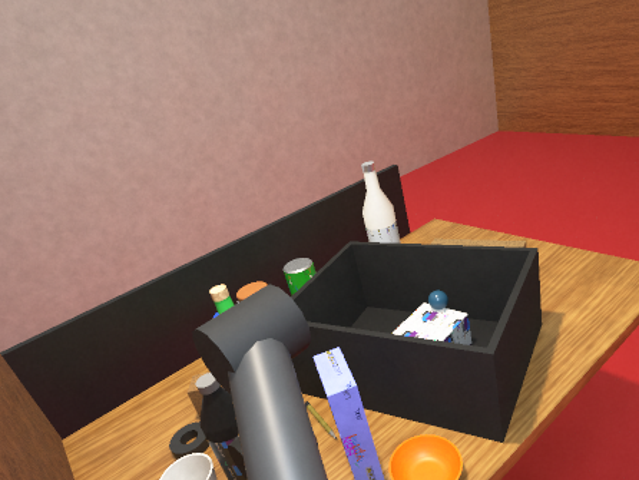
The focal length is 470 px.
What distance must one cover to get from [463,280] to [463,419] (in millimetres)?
308

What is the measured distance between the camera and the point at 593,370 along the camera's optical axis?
761 mm

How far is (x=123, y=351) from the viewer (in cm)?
113.9

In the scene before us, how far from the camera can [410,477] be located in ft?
2.15

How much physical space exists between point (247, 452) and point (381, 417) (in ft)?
1.55

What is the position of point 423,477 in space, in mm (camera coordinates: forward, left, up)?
(648, -149, -341)

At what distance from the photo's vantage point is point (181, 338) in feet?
3.98

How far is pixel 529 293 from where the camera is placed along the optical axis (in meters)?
0.77

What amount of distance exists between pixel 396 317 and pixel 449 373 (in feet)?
1.22

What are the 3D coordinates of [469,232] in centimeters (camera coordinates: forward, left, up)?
(131.3, -42.6, 2.0)

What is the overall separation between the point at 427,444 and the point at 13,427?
0.58 meters

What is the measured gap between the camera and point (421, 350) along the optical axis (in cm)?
66.8

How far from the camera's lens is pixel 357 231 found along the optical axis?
1475 mm

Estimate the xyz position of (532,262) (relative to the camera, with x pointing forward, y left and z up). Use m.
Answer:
(0.778, -0.364, -0.039)

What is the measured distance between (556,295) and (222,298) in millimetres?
675

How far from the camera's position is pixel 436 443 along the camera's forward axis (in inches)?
26.63

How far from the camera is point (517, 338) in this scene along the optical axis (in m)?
0.71

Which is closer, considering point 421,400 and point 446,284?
point 421,400

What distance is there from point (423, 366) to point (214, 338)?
37.9 centimetres
